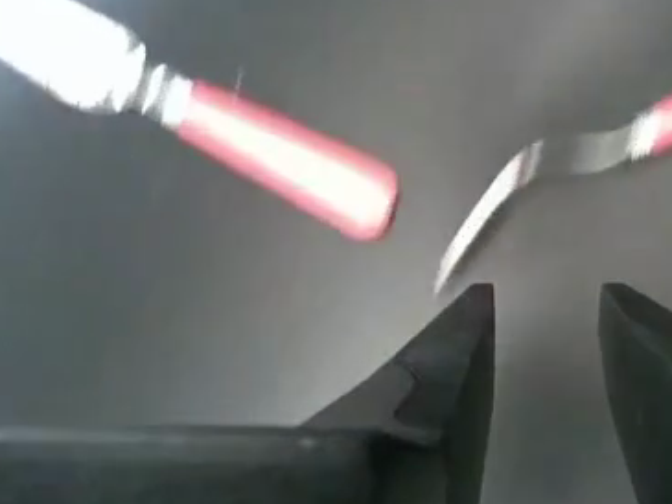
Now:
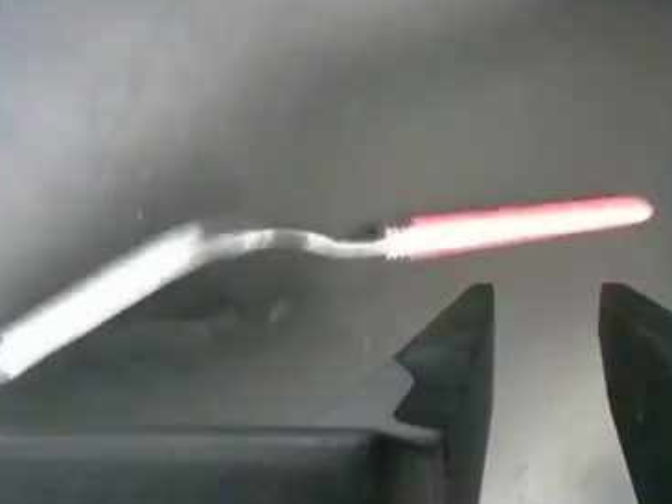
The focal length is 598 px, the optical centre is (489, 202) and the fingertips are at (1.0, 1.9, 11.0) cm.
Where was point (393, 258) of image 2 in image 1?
[636, 159]
